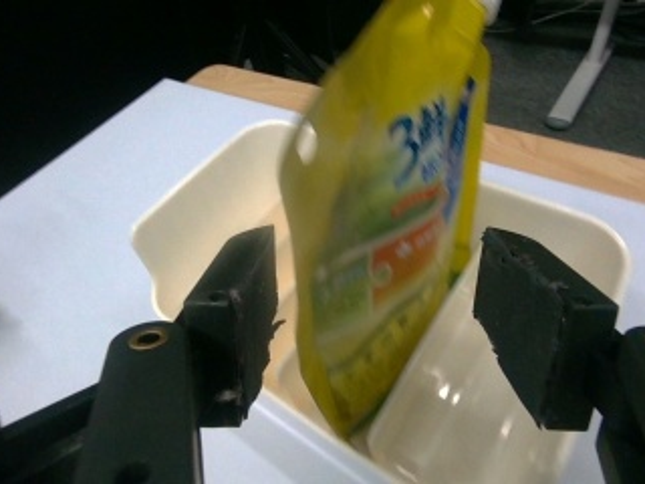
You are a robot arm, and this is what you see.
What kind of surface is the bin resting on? A white tabletop
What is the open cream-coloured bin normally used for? Holding or storing things
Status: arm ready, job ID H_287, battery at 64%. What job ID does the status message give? H_287
How far is the spot at pixel column 85, row 49 from where the picture was taken? 38.6 in
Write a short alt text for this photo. A yellow pouch stands in a cream plastic bin between two dark gripper fingers.
